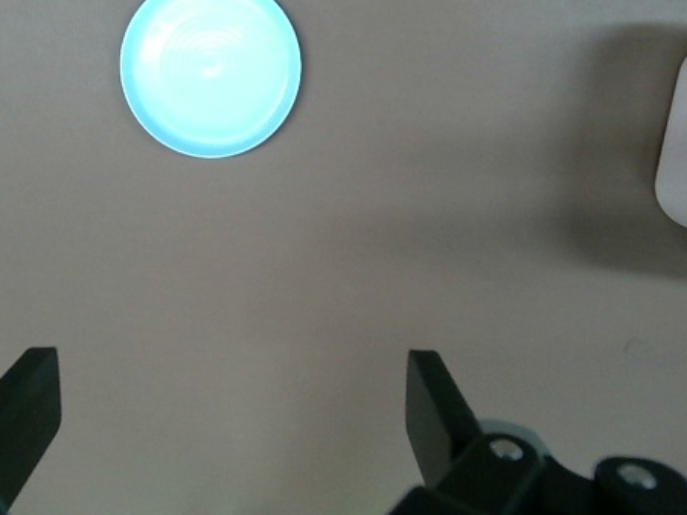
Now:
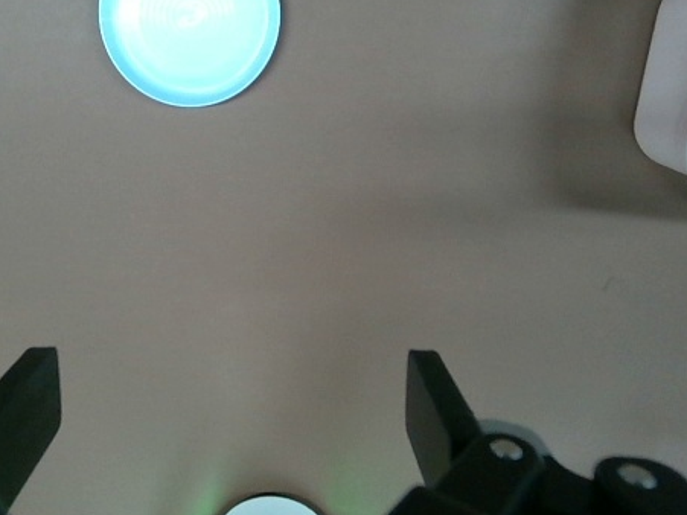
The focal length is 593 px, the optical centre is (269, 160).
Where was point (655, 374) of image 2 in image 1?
[679, 440]
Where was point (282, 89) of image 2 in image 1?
[300, 141]
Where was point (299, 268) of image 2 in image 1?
[313, 321]
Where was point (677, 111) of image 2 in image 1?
out of view
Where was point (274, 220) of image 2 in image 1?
[290, 272]
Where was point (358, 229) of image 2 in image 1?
[374, 283]
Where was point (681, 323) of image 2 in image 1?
out of view
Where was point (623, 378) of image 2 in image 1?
[645, 443]
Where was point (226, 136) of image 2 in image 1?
[243, 186]
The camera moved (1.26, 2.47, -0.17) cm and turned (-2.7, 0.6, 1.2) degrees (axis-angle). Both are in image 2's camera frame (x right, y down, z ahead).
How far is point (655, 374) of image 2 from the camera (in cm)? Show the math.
Same point in image 1: (679, 440)
Lens distortion: small
With the camera's turn undone = (679, 440) rotated by (2.7, -0.6, -1.2) degrees = (667, 396)
Shift in y = 396 − 374 = 22 px
Pixels from centre = 396 − 160 = 236 px
Depth = (focal length × move down − pixels from centre × move ahead) ÷ shift = (593 × 2.47 − 236 × (-0.17)) ÷ 22 = (1464.71 − (-40.12)) ÷ 22 = 1504.83 ÷ 22 = 68.4 cm
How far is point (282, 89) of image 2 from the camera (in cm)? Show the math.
Same point in image 1: (300, 141)
Lens distortion: small
With the camera's turn undone = (300, 141) rotated by (2.7, -0.6, -1.2) degrees = (293, 112)
Shift in y = 112 − 89 = 23 px
Pixels from centre = 112 − 160 = -48 px
Depth = (focal length × move down − pixels from centre × move ahead) ÷ shift = (593 × 2.47 − (-48) × (-0.17)) ÷ 23 = (1464.71 − 8.16) ÷ 23 = 1456.55 ÷ 23 = 63.3 cm
